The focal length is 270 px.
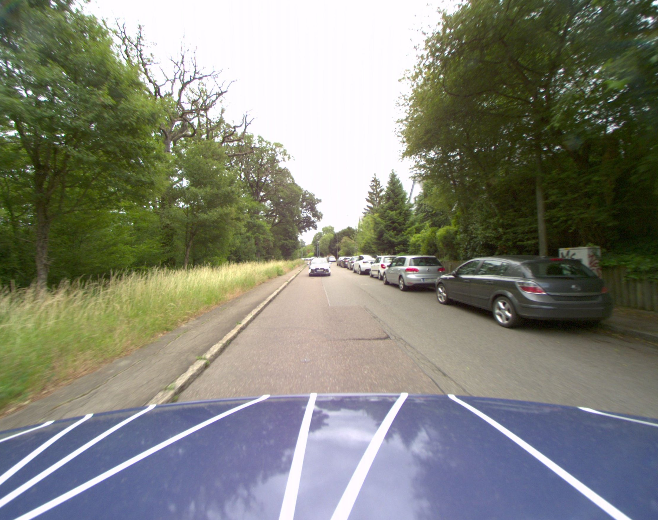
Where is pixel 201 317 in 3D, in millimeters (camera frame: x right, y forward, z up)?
(-3310, 6779, -1485)

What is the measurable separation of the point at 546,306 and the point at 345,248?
197 feet

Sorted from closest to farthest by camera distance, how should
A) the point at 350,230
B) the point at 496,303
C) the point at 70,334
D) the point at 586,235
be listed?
the point at 70,334 < the point at 496,303 < the point at 586,235 < the point at 350,230

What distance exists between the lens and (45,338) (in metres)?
3.48

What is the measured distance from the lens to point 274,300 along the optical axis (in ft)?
33.2

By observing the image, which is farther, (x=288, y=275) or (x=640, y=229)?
(x=288, y=275)

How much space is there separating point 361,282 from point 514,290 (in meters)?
10.5

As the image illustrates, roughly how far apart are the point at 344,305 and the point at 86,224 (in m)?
9.21

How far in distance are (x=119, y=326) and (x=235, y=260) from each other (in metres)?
25.9

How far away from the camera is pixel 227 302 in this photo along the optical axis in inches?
358

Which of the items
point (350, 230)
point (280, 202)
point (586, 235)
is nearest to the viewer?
point (586, 235)

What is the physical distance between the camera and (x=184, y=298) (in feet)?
26.1

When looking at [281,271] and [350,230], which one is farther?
[350,230]

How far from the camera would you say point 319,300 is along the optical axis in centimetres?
988

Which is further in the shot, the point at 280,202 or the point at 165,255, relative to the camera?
the point at 280,202

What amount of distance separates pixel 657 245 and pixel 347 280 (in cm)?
1240

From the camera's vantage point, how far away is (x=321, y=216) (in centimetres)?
6421

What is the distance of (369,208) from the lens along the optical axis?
52900 millimetres

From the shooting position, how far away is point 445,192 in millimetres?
14465

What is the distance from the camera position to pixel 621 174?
7783 mm

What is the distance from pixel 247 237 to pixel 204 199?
1873 cm

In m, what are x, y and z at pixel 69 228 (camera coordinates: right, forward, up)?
(-8.88, 8.69, 1.07)

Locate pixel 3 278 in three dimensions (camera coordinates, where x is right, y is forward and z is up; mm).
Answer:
(-9222, 7093, -516)
